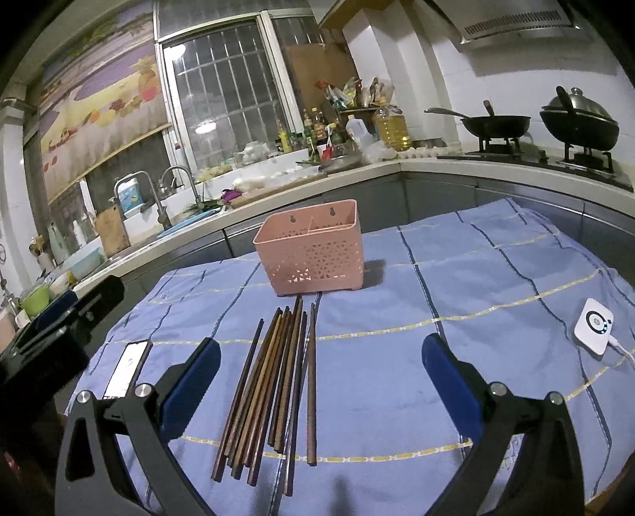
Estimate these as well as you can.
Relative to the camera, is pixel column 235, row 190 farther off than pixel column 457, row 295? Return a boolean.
true

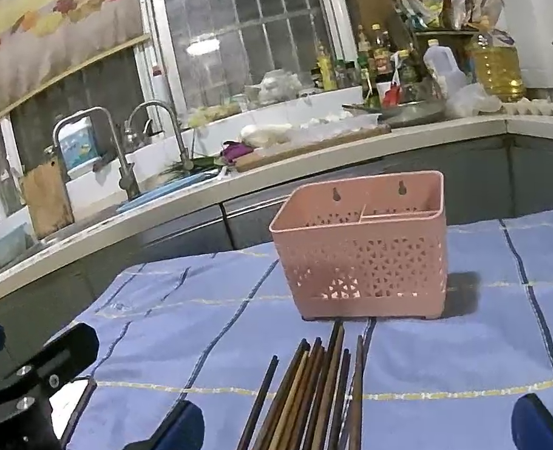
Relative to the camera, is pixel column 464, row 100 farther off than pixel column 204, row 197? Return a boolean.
true

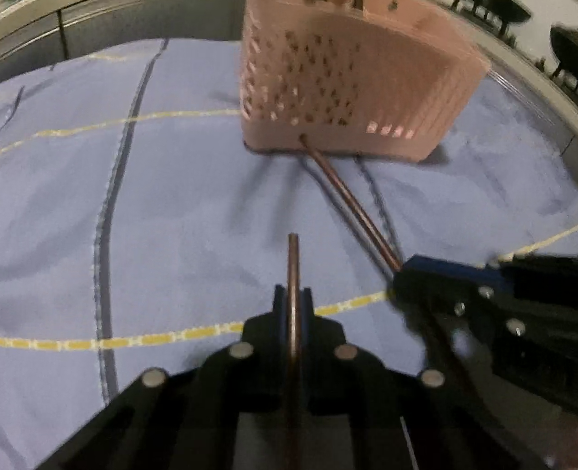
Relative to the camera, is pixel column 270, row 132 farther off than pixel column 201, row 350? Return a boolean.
true

